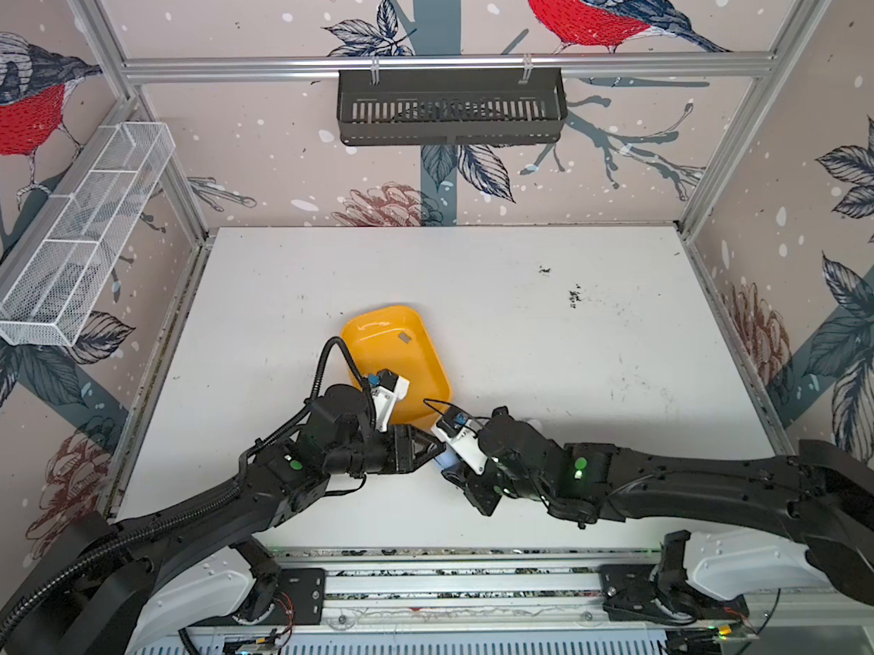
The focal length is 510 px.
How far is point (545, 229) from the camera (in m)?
1.241
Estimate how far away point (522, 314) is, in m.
1.085
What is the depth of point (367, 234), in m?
1.261
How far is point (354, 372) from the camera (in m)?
0.769
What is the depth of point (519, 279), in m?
1.140
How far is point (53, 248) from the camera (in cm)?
74.8
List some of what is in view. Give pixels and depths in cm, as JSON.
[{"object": "white wire mesh basket", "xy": [51, 289], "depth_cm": 72.6}, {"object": "aluminium top crossbar", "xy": [111, 67], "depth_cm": 92.6}, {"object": "black hanging wire basket", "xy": [449, 107], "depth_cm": 105.8}]
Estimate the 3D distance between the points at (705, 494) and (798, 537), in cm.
8.0
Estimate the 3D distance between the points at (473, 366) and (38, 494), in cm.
73.3
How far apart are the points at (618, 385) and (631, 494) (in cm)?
45.4
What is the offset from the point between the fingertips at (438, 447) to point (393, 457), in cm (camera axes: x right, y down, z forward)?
-6.5, -1.5, -8.4
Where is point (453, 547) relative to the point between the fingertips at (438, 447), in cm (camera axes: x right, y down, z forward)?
2.4, 16.7, 2.5
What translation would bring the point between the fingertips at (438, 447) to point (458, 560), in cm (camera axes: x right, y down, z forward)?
3.1, 17.5, 0.4
